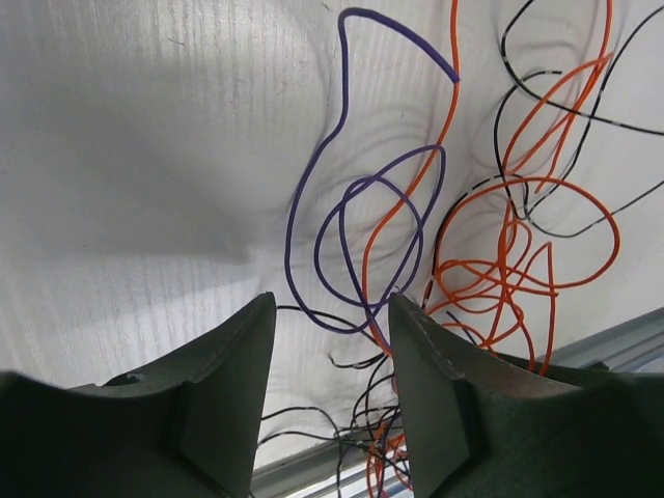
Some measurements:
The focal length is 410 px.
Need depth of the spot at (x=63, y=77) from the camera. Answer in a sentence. In camera coordinates, the spot at (x=63, y=77) has a depth of 10.2 centimetres.
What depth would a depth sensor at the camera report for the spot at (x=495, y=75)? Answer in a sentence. Measured from the camera, the spot at (x=495, y=75) is 16.1 centimetres away.
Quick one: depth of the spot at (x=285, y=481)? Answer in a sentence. Measured from the camera, the spot at (x=285, y=481) is 24.9 centimetres away.
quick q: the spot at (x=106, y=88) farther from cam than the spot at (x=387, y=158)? Nope
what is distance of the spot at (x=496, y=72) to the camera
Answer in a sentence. Measured from the camera, the spot at (x=496, y=72) is 16.1 centimetres away.
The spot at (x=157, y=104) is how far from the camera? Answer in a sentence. The distance between the lens and the spot at (x=157, y=104) is 11.4 centimetres.
